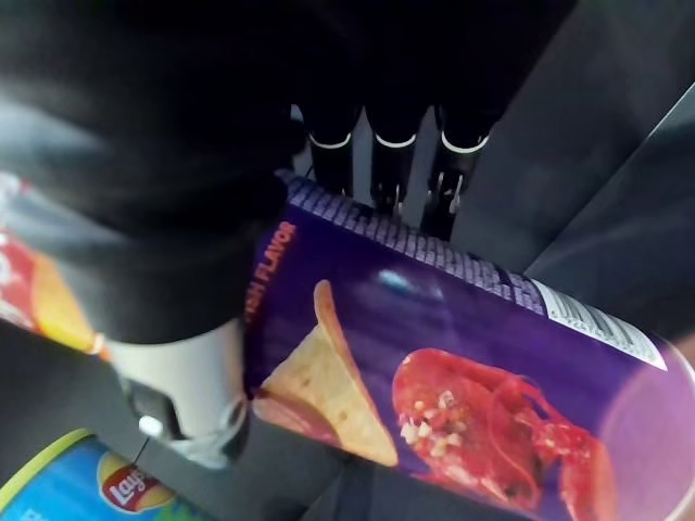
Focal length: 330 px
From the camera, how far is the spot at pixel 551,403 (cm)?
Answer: 8.7 centimetres
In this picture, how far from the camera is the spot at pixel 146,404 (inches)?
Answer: 2.6 inches
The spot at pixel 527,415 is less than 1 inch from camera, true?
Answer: Nope
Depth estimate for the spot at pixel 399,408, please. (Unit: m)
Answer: 0.084 metres
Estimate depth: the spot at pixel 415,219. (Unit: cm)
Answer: 30.5 centimetres
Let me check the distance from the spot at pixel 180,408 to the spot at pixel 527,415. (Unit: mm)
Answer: 85 millimetres
